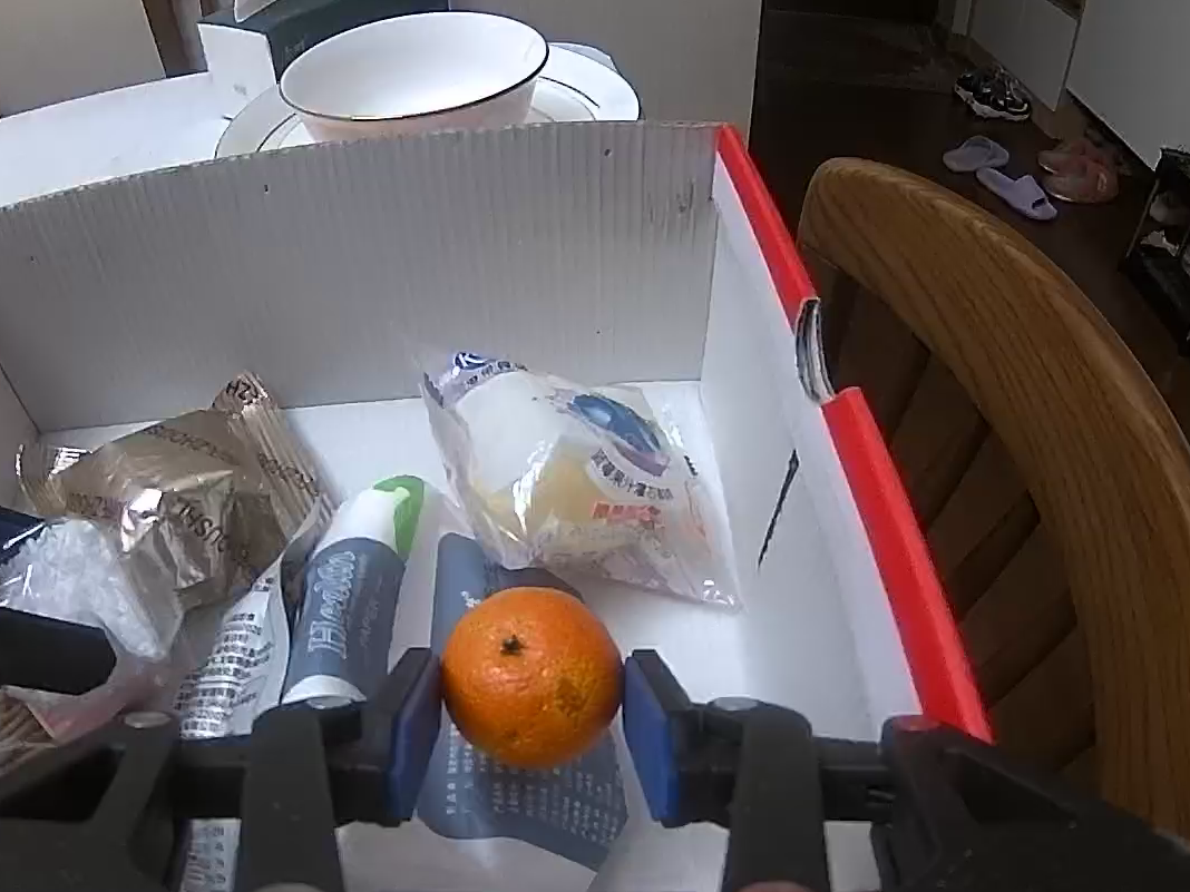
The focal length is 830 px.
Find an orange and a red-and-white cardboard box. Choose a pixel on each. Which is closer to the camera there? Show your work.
Orange: at (532, 669), depth ≈ 12.9 cm
Red-and-white cardboard box: at (587, 253), depth ≈ 26.3 cm
Compare the depths: 12.9 < 26.3
Closer to the camera: orange
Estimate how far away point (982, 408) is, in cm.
34.9
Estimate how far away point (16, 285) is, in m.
0.251
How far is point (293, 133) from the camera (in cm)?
37.8
